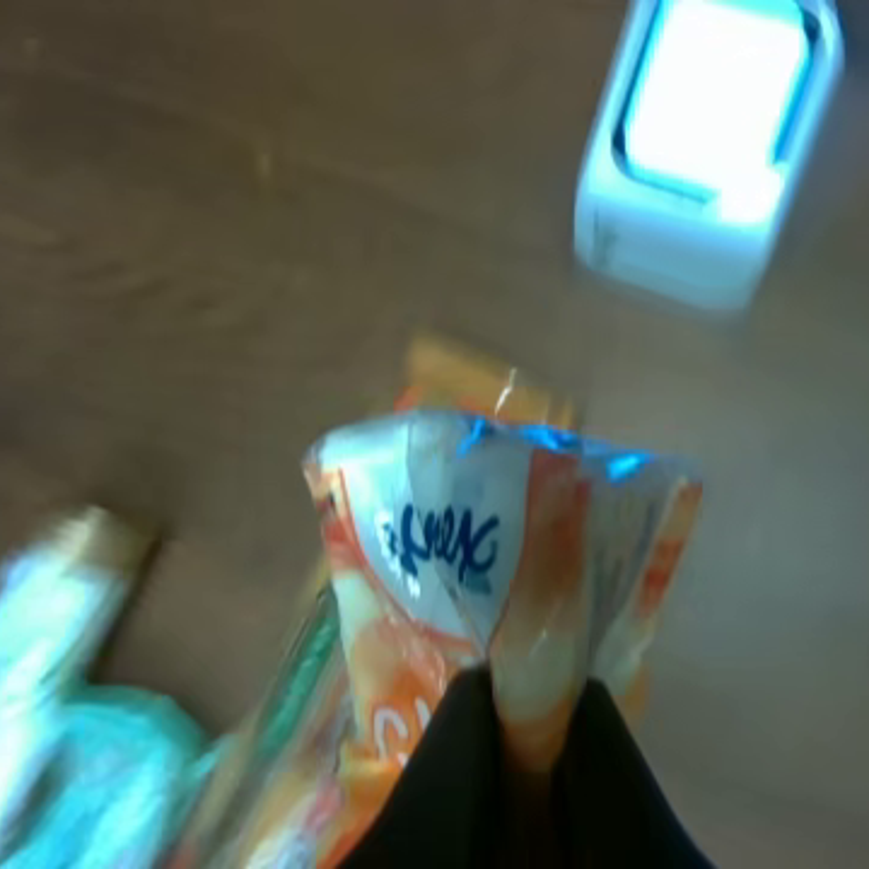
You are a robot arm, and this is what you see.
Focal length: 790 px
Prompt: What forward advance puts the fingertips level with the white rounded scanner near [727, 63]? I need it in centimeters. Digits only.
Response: 28.9

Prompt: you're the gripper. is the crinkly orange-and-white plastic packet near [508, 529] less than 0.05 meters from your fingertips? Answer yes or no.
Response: yes

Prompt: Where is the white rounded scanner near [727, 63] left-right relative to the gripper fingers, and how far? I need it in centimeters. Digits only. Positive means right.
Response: 7.6

